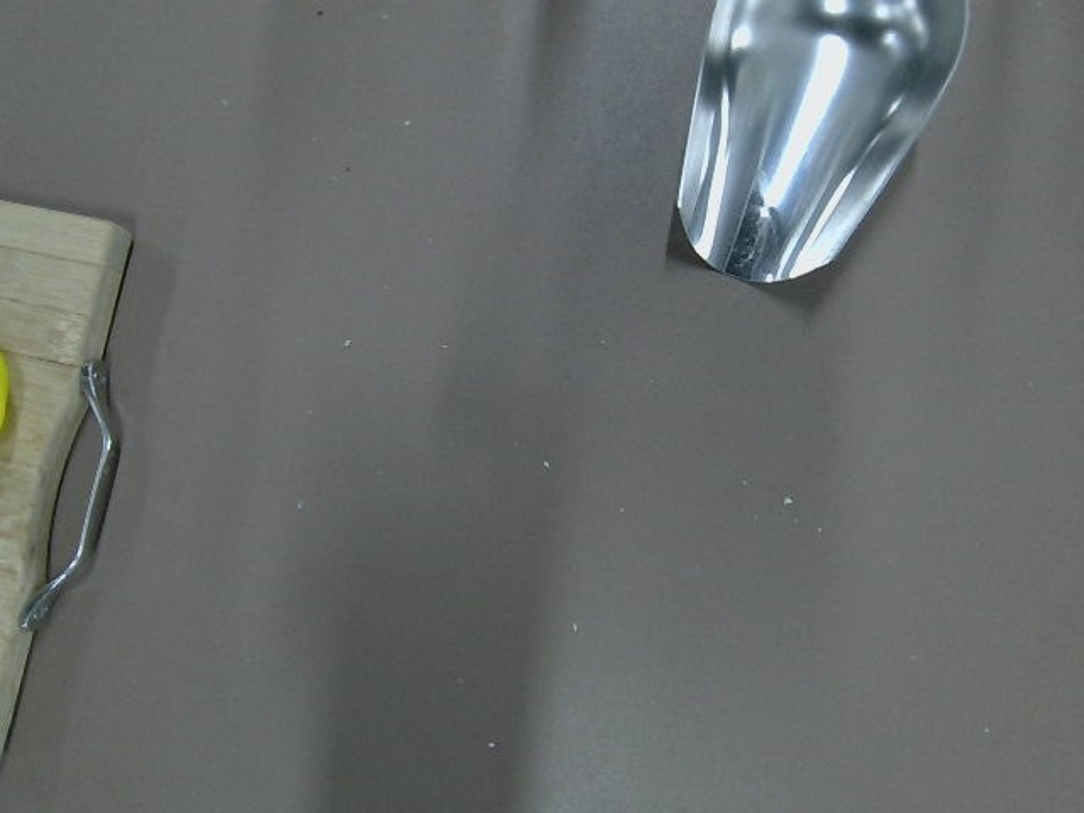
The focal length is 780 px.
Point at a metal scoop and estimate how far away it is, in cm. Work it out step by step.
Position in the image: (817, 127)
Edge pixels: (692, 110), (910, 151)
Apparent size = √((910 - 692)² + (151 - 110)²) = 222 px
Real size ≈ 9.2 cm
Distance = focal length · real size / apparent size = 780 · 9.2 / 222 = 32.3 cm
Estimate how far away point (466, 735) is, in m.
0.333
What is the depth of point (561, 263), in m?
0.349
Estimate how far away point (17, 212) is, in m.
0.347
